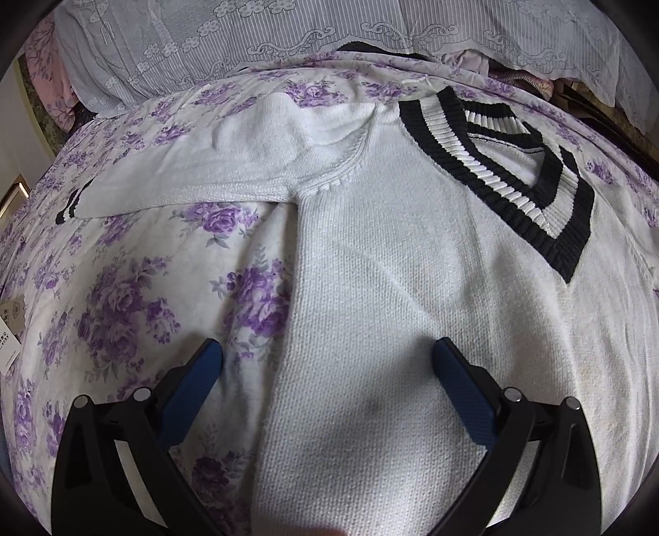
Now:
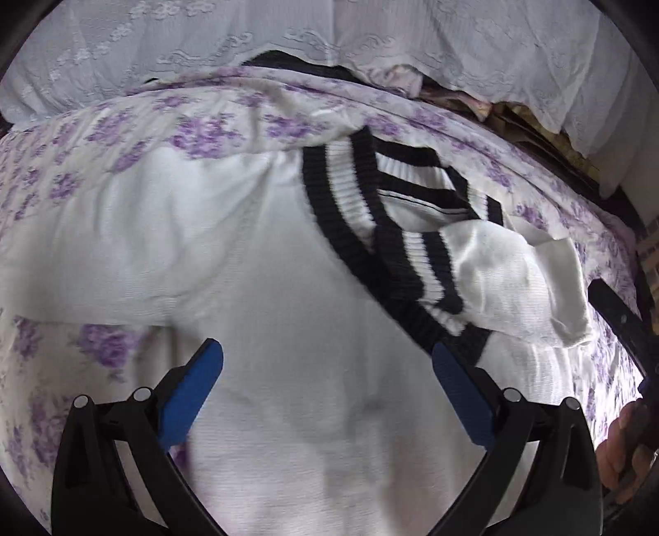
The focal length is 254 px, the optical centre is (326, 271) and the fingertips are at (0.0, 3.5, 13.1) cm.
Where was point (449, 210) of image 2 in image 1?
[529, 149]
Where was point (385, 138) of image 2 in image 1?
[466, 99]
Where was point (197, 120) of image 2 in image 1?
[302, 85]
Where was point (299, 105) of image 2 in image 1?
[389, 76]
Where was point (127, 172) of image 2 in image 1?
[244, 112]
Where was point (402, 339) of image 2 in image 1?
[507, 229]
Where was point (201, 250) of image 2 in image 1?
[322, 152]
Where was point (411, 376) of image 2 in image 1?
[520, 257]
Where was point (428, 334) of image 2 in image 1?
[528, 230]
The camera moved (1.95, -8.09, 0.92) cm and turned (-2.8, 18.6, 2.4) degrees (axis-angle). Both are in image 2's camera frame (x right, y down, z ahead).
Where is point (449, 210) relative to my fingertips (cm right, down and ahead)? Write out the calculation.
Same point in image 1: (529, 149)
Lens distortion: too large to triangulate
Estimated depth ≈ 21.0 cm
Right of the camera ≈ 11.4 cm
Down from the camera ≈ -5.6 cm
Offset = (right, down, depth) - fingertips = (11.4, -5.6, 21.0) - (0.0, 3.5, 13.1) = (11.4, -9.1, 7.9) cm
Is that point where the fingertips would close? no
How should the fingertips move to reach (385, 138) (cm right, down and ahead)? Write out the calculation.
Same point in image 1: (466, 99)
Lens distortion: too large to triangulate
Estimated depth ≈ 23.9 cm
Right of the camera ≈ 6.3 cm
Down from the camera ≈ -14.1 cm
Offset = (right, down, depth) - fingertips = (6.3, -14.1, 23.9) - (0.0, 3.5, 13.1) = (6.3, -17.6, 10.8) cm
Is that point where the fingertips would close? no
